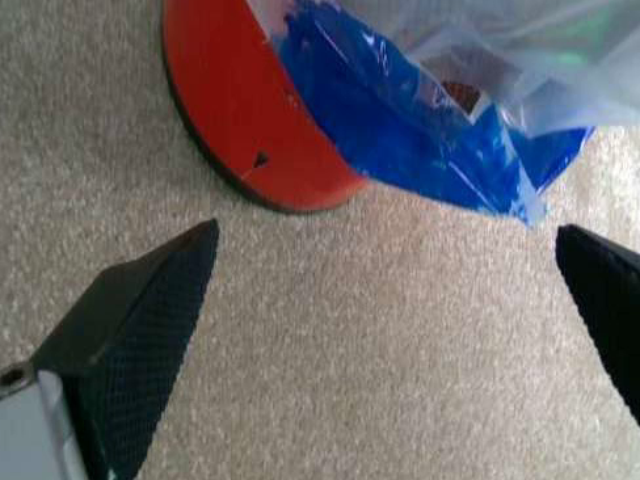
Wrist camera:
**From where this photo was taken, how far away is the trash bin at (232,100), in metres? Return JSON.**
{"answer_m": 0.236}

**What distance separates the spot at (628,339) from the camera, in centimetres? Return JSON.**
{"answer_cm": 9.1}

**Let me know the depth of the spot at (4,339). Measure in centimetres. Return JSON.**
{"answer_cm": 22.9}

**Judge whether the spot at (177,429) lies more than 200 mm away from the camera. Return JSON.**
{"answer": true}

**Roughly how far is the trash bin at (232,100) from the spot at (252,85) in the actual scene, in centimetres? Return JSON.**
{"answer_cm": 1.9}

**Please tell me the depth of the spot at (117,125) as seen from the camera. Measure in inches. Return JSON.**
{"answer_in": 10.9}

